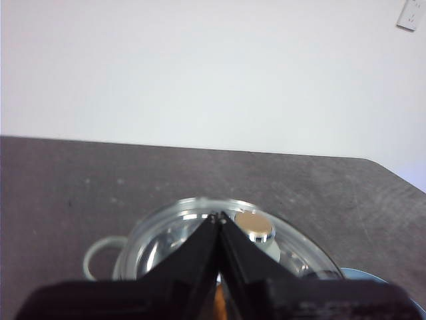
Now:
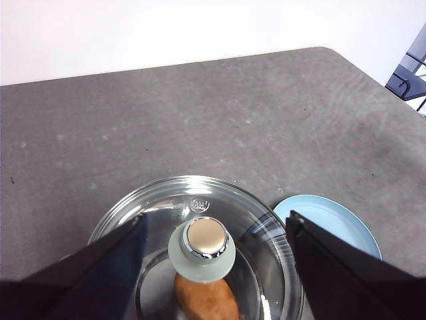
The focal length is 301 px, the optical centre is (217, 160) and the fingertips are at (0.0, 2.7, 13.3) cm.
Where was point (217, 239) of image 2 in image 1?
[262, 229]
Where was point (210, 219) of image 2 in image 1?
[256, 216]
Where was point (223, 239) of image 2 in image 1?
[267, 230]
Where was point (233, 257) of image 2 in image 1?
[277, 257]
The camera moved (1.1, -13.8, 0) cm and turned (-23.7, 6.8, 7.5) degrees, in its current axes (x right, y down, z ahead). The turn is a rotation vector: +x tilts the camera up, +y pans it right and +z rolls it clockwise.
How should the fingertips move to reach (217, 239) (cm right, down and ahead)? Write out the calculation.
In image 1: (262, 229)
Lens distortion: small
With the camera's turn undone = (262, 229) rotated by (23.7, -6.8, -7.5) degrees = (226, 99)
Shift in y = 99 - 239 = -140 px
Pixels from centre = 99 - 160 = -61 px
Depth = (focal length × move down - pixels from centre × move ahead) / shift = (301 × (-13.8) - (-61) × 0) / (-140) = (-4153.8 - 0) / (-140) = -4153.8 / (-140) = 29.7 cm
Right of the camera = (x - centre x) × depth / focal length = (217 - 217) × 29.7 / 301 = 0.0 cm
Down from the camera = (y - centre y) × depth / focal length = (239 - 160) × 29.7 / 301 = 7.8 cm
Offset = (right, down, depth) - fingertips = (0.0, 7.8, 29.7) - (0.0, 2.7, 13.3) = (0.0, 5.1, 16.4) cm
Is that point where the fingertips would close? no
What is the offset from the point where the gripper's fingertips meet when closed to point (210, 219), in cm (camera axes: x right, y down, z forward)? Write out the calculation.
In image 1: (256, 216)
Lens distortion: small
With the camera's turn undone = (256, 216) rotated by (23.7, -6.8, -7.5) degrees = (219, 87)
Shift in y = 87 - 219 = -132 px
Pixels from centre = 87 - 160 = -73 px
Depth = (focal length × move down - pixels from centre × move ahead) / shift = (301 × (-13.8) - (-73) × 0) / (-132) = (-4153.8 - 0) / (-132) = -4153.8 / (-132) = 31.5 cm
Right of the camera = (x - centre x) × depth / focal length = (210 - 217) × 31.5 / 301 = -0.7 cm
Down from the camera = (y - centre y) × depth / focal length = (219 - 160) × 31.5 / 301 = 6.2 cm
Offset = (right, down, depth) - fingertips = (-0.7, 6.2, 31.5) - (0.0, 2.7, 13.3) = (-0.7, 3.5, 18.2) cm
Is that point where the fingertips would close? no
